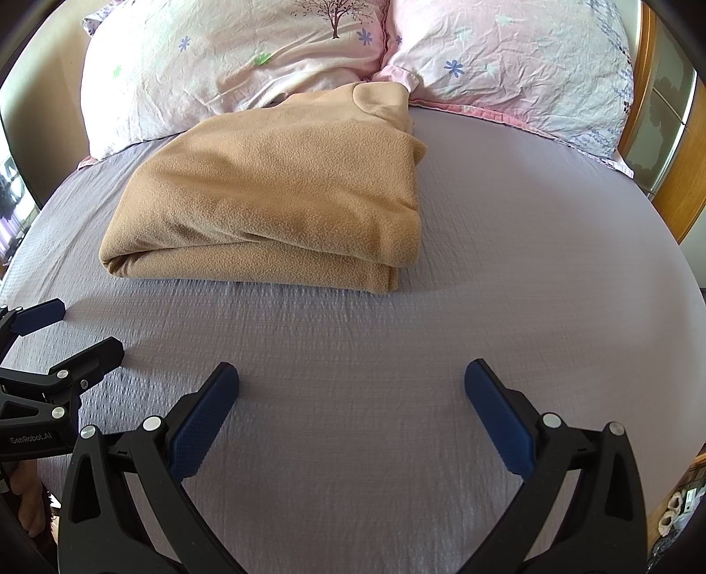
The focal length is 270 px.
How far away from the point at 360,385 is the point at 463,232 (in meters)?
0.116

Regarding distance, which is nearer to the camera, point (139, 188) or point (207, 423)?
point (207, 423)

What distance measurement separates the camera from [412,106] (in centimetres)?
31.5

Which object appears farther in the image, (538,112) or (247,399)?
(538,112)

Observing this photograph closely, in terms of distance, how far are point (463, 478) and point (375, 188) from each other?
5.46 inches

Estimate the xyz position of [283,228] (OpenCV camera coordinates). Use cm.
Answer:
(-3.0, -2.5, 11.3)

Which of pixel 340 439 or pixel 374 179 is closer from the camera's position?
pixel 340 439

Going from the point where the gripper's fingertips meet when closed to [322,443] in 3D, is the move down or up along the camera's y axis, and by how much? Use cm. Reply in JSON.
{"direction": "down", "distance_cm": 2.8}

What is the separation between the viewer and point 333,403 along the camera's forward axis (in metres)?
0.110

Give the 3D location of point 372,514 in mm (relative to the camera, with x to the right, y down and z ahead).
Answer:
(8, 92, 82)

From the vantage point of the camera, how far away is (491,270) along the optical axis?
148mm

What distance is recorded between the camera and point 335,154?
131 millimetres

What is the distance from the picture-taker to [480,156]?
0.229 meters

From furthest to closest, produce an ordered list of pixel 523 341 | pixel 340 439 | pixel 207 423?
pixel 523 341, pixel 340 439, pixel 207 423

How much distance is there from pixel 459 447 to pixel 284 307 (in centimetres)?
10.7

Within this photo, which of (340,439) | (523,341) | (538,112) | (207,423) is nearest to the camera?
(207,423)

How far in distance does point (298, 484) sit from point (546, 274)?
0.182m

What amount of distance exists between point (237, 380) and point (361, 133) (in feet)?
0.464

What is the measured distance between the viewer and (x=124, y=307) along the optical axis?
0.134m

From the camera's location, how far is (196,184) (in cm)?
12.4

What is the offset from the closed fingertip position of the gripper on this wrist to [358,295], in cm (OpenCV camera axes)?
(0.2, -3.3, 1.1)

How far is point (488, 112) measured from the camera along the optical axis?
0.301 metres

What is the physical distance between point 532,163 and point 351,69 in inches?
9.95

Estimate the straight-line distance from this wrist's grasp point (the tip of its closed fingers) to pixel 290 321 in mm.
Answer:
37

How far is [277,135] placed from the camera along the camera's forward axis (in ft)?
0.449

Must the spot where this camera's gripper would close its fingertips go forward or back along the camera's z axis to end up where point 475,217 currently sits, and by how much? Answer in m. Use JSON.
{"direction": "forward", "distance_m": 0.044}

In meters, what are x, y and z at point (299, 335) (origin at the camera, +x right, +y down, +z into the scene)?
(-0.025, 0.023, 0.128)
